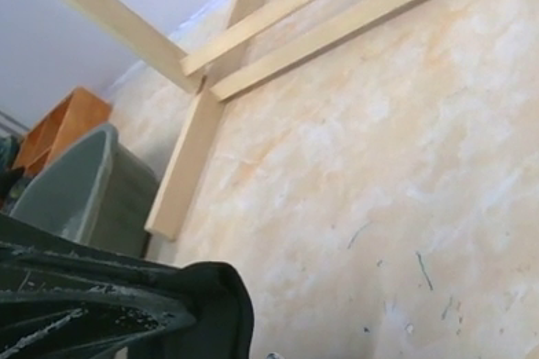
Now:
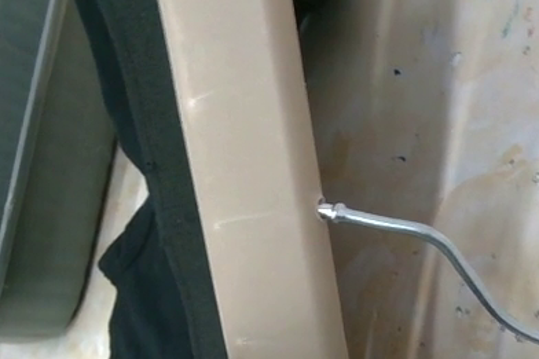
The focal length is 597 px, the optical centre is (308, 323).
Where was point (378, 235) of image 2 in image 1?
out of view
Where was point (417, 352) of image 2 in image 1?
out of view
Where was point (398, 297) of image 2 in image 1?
out of view
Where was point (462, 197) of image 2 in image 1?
out of view
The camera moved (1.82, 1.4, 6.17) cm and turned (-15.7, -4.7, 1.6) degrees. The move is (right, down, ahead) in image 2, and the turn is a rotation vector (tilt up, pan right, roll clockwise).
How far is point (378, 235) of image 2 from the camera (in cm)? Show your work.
In image 1: out of view, so can't triangulate
Depth by eye ≈ 20.2 cm
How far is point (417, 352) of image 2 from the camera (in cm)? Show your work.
In image 1: out of view, so can't triangulate
Depth by eye ≈ 18.1 cm
